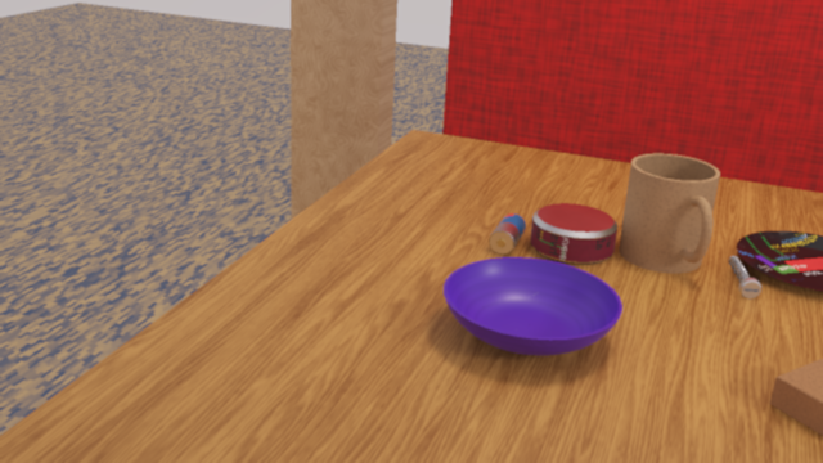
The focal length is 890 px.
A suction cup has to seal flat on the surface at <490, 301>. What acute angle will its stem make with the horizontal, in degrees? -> 61
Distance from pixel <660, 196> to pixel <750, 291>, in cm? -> 12
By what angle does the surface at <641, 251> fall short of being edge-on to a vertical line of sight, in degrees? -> 1
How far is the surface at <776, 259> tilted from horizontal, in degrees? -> 0
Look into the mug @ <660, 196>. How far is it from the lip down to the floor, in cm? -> 9
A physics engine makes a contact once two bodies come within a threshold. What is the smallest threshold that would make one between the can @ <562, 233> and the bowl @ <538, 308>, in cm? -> 7
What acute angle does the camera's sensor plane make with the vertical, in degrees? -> 23
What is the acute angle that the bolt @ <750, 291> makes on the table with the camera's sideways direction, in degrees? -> 85
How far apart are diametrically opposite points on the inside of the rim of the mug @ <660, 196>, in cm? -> 8
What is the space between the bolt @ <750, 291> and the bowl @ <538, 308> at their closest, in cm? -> 15
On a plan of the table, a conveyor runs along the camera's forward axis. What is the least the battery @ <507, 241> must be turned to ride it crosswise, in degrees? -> 69
